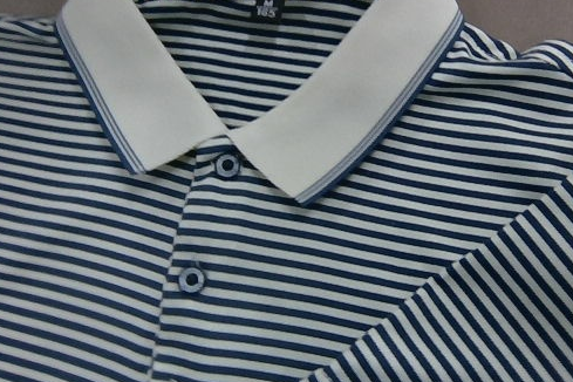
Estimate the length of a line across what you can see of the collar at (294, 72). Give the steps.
True size ≈ 16.1 cm
Endpoints: (80, 78), (432, 69)
Size in pixels = √((432 − 80)² + (78 − 69)²) = 352 px
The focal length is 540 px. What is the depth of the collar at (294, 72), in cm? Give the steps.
Distance from the camera = focal length × true size / size in pixels = 540 × 16.1 / 352 = 24.7 cm
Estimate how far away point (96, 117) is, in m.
0.24
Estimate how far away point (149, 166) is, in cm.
23.4
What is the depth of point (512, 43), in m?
0.25
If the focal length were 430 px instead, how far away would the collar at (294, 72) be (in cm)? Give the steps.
Distance from the camera = focal length × true size / size in pixels = 430 × 16.1 / 352 = 19.7 cm
